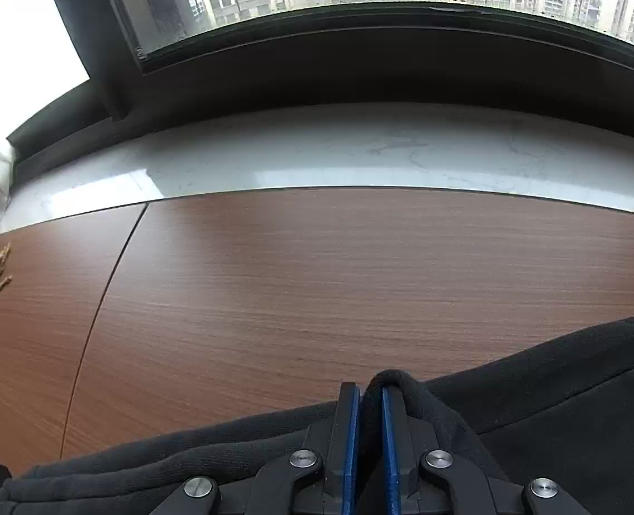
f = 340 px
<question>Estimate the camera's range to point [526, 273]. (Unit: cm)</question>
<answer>18 centimetres.</answer>
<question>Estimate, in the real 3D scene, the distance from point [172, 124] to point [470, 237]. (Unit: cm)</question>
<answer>35 centimetres.</answer>
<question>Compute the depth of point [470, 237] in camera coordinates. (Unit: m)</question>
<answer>0.20 metres.</answer>
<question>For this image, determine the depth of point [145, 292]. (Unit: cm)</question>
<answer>23 centimetres.</answer>
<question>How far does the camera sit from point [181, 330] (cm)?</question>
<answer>21 centimetres.</answer>
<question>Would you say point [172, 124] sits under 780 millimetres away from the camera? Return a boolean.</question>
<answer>True</answer>
